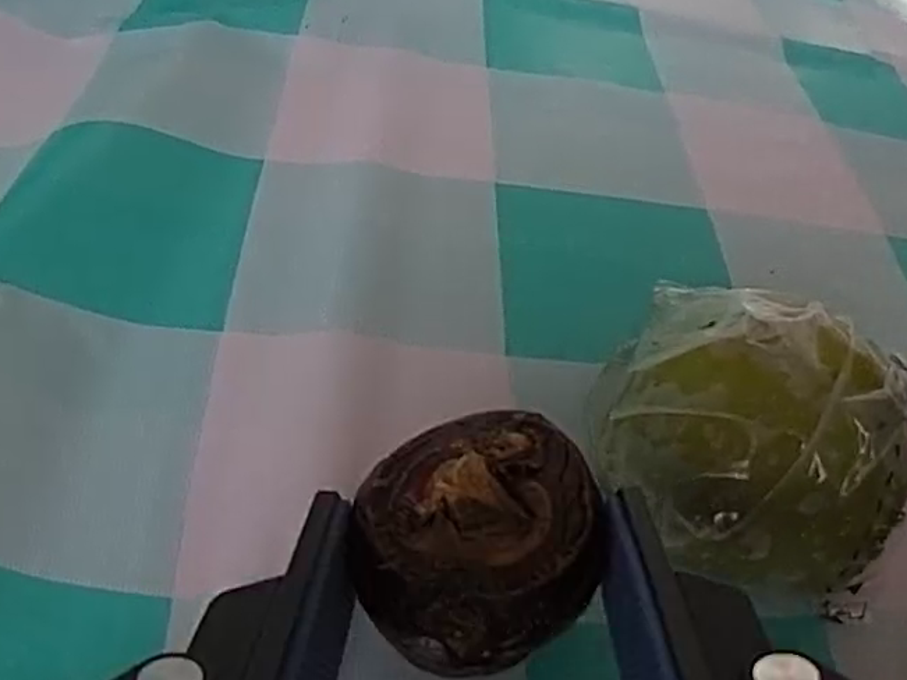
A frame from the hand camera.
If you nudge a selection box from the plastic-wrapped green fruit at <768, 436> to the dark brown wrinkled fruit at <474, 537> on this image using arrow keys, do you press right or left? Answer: Left.
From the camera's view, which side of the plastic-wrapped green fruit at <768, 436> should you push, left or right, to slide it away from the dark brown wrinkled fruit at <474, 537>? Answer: Left.
